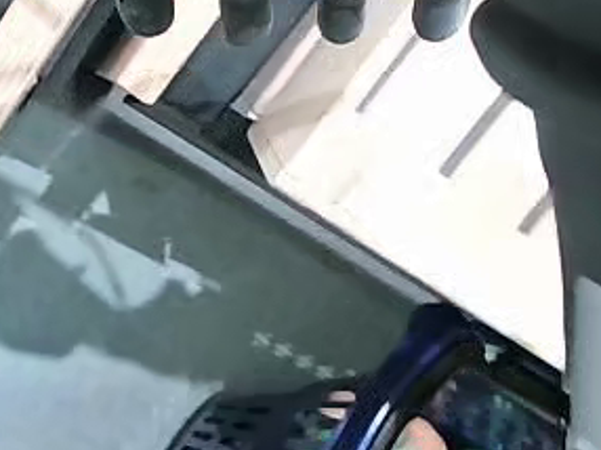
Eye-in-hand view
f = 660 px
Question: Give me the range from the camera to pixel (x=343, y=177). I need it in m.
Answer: Its depth is about 0.261 m.

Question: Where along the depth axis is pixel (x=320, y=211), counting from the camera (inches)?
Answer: Maybe 10.4 in.

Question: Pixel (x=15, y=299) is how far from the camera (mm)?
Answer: About 642 mm.

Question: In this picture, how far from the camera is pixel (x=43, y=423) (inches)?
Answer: Maybe 25.5 in.

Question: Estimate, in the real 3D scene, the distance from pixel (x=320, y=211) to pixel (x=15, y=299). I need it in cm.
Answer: Best guess: 47.8 cm.

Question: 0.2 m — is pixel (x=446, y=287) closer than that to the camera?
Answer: No

